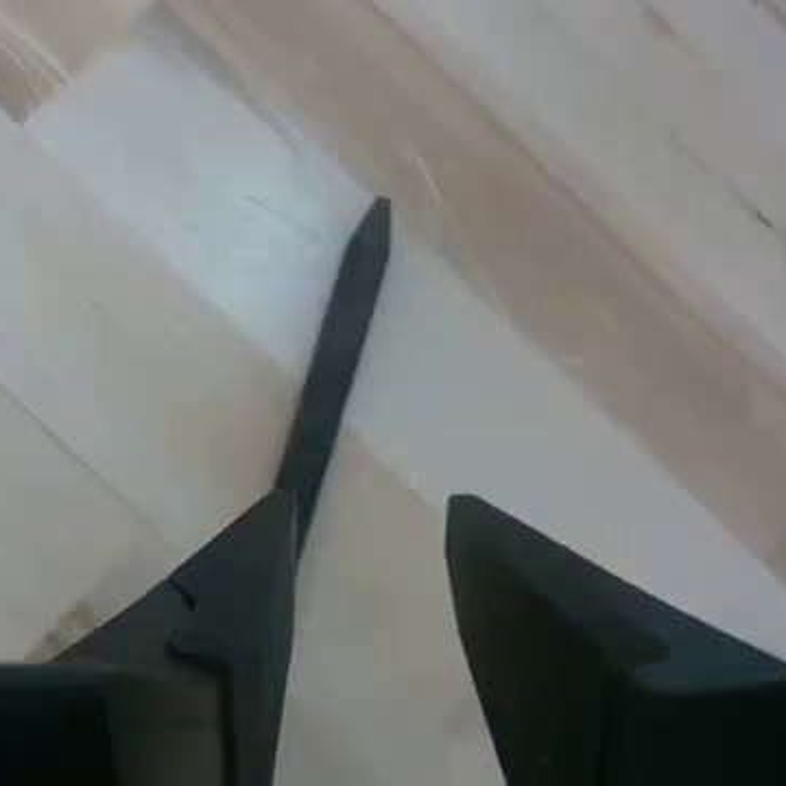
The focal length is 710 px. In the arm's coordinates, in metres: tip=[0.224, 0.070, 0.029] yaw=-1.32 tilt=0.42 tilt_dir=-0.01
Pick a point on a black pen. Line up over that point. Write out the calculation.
Black pen: at (337, 374)
Spot straight below the gripper: (330, 490)
Gap right in the image ≈ 0.001 m
Gap up in the image ≈ 0.025 m
Image right, in the arm's axes = (cos(yaw), sin(yaw)) = (cos(-1.32), sin(-1.32)) = (0.248, -0.969)
Image up, in the arm's axes = (-sin(yaw), cos(yaw)) = (0.969, 0.248)
Move = gap right · image right + gap up · image up = 0.001 · (0.248, -0.969) + 0.025 · (0.969, 0.248) = (0.024, 0.005) m
Target = tip + move = (0.224, 0.070) + (0.024, 0.005) = (0.248, 0.075) m
Distance to move = √(0.024² + 0.005²) = 0.025 m
Lined up to begin with (within 0.02 m)? 0.025 ≥ 0.02, so no
